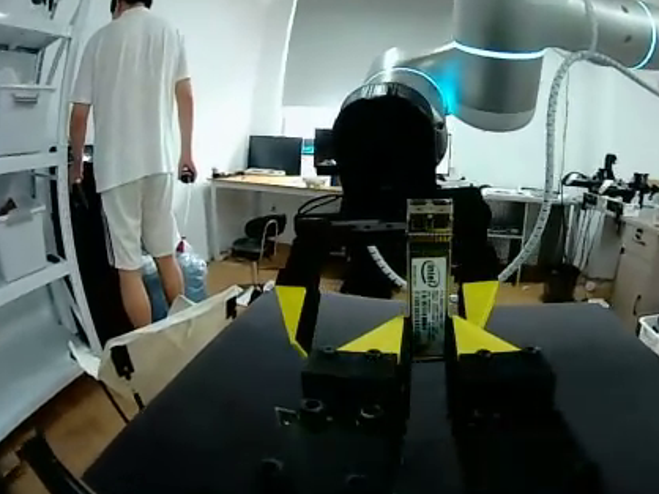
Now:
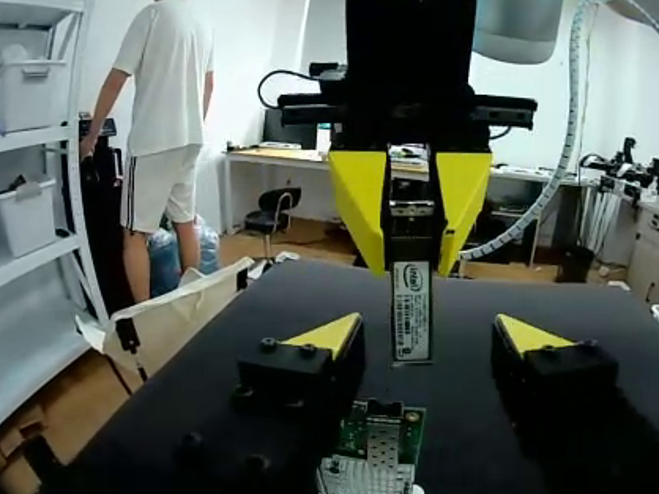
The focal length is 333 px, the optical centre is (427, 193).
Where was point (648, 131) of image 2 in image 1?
[628, 146]
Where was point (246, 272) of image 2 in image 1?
[235, 299]
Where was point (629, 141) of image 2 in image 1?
[610, 157]
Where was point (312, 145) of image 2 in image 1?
[297, 172]
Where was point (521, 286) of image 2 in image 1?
[504, 306]
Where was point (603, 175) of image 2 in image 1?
[585, 193]
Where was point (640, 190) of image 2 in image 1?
[623, 205]
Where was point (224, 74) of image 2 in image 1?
[207, 100]
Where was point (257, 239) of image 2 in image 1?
[244, 265]
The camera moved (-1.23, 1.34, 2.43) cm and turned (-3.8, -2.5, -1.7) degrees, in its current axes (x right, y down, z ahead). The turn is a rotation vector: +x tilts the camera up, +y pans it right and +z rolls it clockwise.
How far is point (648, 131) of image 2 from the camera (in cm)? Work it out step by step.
Match in image 1: (628, 146)
Lens distortion: too large to triangulate
Depth ≈ 258.5 cm
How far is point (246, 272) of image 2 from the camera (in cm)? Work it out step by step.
Match in image 1: (235, 299)
Lens distortion: too large to triangulate
Depth ≈ 78.7 cm
